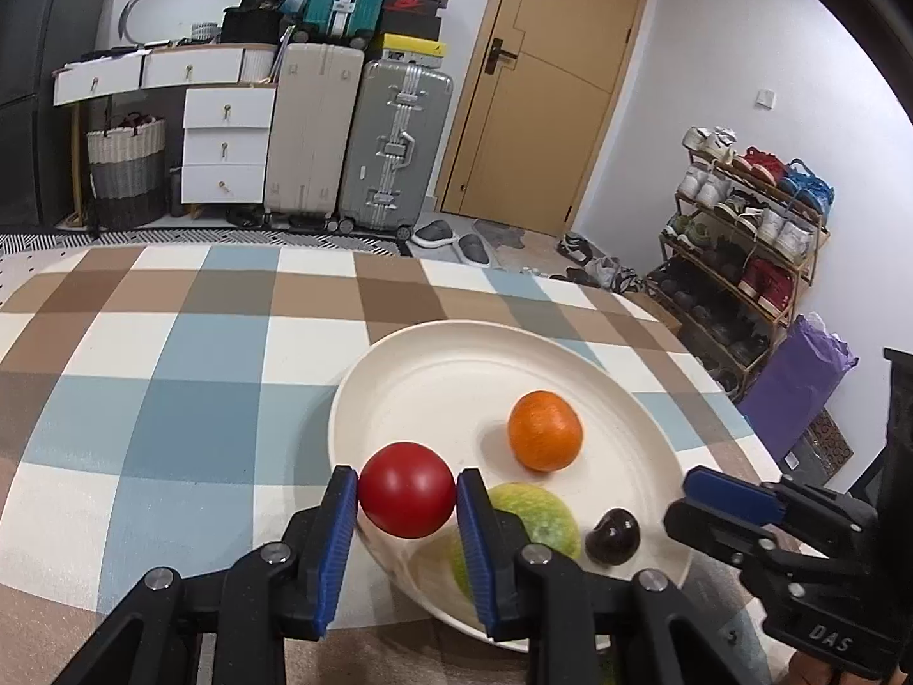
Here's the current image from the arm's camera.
If the dark fruit located at (613,534) were nudged slightly to the left from the camera's view, would the dark fruit located at (613,534) and the red fruit located at (407,498) end up further apart or closer together?
closer together

For someone facing the camera, would it be right to tell them the red fruit located at (407,498) is on their right compared to the dark fruit located at (613,534)?
yes

